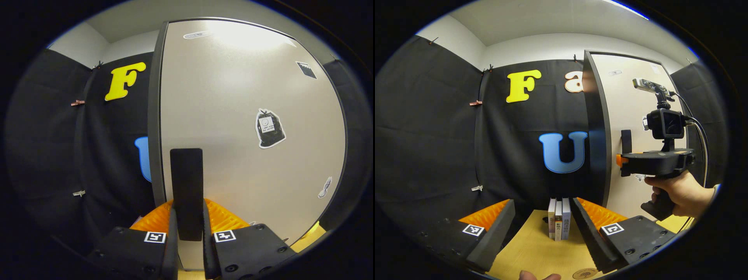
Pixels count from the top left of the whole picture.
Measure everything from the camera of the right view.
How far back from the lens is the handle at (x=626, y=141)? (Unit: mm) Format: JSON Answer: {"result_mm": 307}
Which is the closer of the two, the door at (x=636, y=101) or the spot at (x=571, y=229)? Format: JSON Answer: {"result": "door at (x=636, y=101)"}
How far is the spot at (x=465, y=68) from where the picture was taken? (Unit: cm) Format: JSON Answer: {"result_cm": 59.3}
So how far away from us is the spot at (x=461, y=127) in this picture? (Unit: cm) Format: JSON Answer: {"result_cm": 62.5}
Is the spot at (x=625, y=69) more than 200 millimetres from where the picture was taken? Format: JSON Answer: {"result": true}
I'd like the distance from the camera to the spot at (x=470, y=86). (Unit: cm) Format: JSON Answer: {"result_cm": 68.8}
